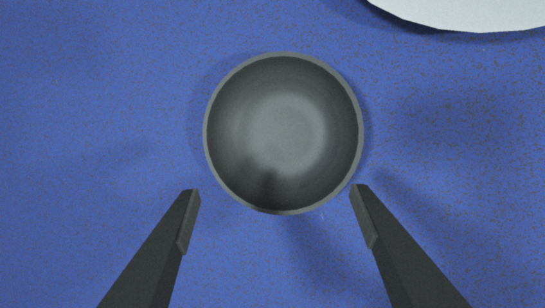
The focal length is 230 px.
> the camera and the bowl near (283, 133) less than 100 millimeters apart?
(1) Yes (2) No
(2) No
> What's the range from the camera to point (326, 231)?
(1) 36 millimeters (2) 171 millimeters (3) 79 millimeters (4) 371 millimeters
(2) 171 millimeters
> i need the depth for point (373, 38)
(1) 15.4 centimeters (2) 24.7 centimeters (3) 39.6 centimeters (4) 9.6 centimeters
(1) 15.4 centimeters
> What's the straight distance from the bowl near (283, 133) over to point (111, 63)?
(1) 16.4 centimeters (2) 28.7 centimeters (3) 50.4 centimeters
(1) 16.4 centimeters
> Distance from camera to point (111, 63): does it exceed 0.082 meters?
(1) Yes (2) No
(1) Yes
